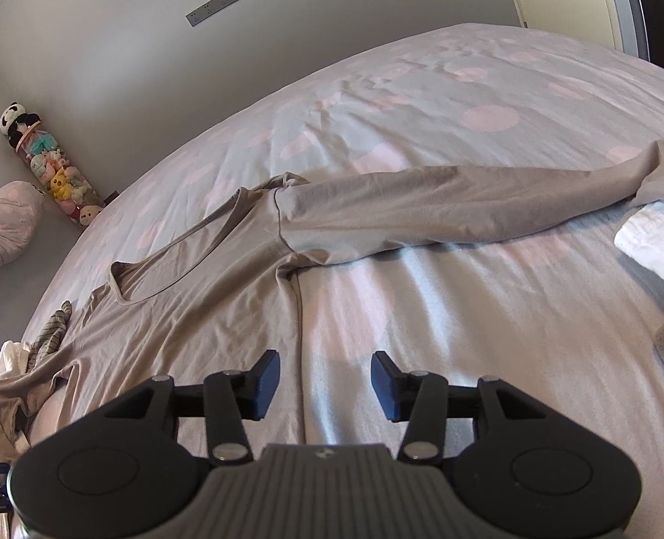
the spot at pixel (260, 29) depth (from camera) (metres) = 1.335
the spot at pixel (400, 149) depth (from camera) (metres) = 0.308
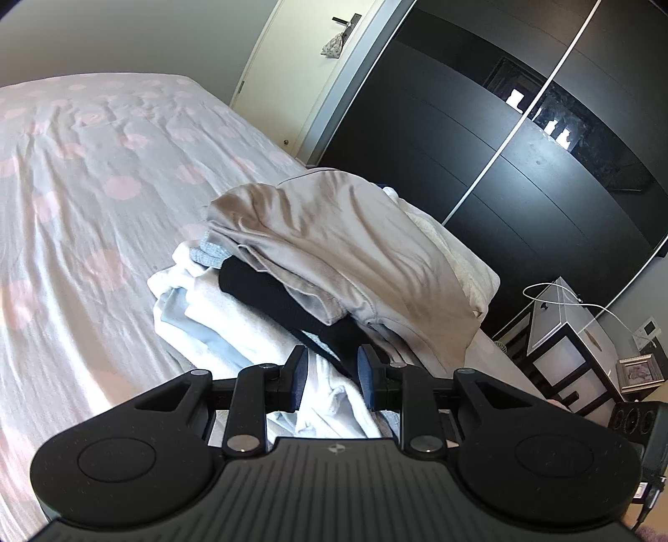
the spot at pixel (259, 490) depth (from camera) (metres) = 0.046
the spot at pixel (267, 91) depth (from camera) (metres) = 1.807
